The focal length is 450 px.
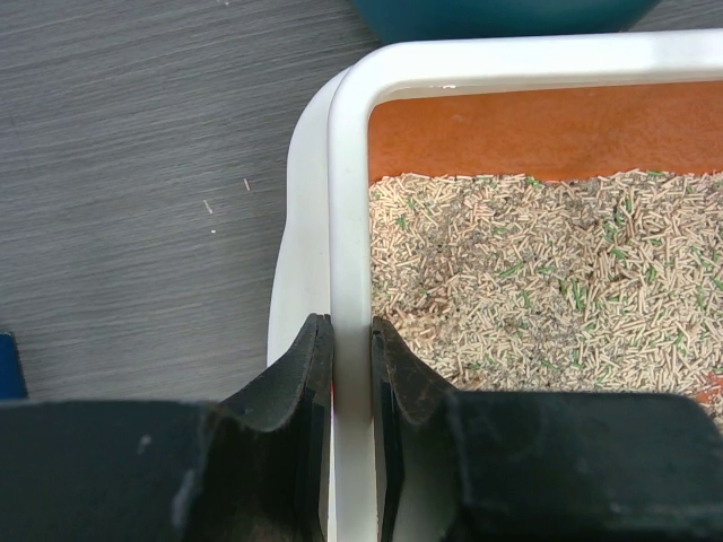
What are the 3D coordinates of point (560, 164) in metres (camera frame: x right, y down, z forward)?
(0.117, -0.065, 0.261)

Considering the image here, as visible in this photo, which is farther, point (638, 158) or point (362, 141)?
point (638, 158)

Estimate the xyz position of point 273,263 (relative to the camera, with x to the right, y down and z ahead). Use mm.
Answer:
(-60, -7, 302)

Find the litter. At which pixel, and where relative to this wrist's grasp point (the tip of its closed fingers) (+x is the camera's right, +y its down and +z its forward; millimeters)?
(542,282), offset (119, -12, 134)

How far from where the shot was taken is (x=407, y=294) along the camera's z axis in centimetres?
27.7

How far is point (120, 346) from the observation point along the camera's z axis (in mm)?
304

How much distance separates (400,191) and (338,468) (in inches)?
7.31

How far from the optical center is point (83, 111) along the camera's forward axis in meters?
0.308

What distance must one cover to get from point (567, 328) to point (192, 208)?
0.859 ft

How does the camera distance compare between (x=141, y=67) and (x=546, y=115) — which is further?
(x=141, y=67)

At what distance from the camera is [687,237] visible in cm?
28.8

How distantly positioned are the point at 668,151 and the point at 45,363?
41.7cm

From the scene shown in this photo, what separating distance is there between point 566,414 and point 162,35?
0.361 m

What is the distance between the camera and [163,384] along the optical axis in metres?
0.303

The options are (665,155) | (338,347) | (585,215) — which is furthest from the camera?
(585,215)

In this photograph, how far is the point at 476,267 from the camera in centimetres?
28.2

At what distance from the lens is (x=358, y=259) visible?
0.132 metres

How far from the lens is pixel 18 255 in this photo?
1.009 ft
